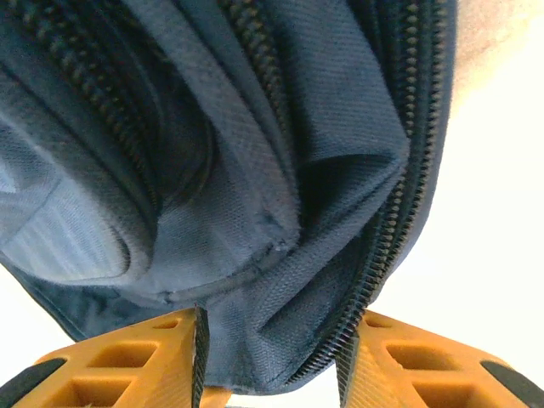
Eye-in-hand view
If the camera wanted to lean toward the backpack located at (129, 155), which way would it lean, right or left? left
Would it be wrong to say the part of the backpack located at (129, 155) is in the left half of the picture? no
